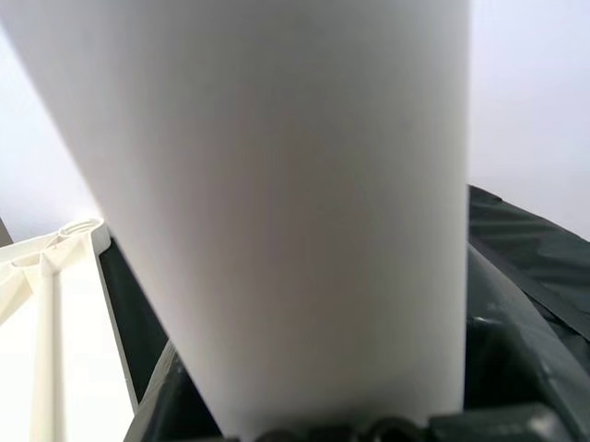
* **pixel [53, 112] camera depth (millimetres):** 51
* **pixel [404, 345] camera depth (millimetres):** 62
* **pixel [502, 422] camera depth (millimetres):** 54
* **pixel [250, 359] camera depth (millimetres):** 62
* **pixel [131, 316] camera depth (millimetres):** 343
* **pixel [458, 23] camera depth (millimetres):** 48
